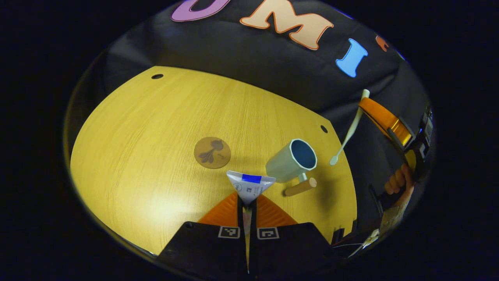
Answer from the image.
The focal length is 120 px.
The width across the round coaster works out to 8 cm.
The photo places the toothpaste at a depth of 11 cm.
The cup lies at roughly 21 cm from the camera.
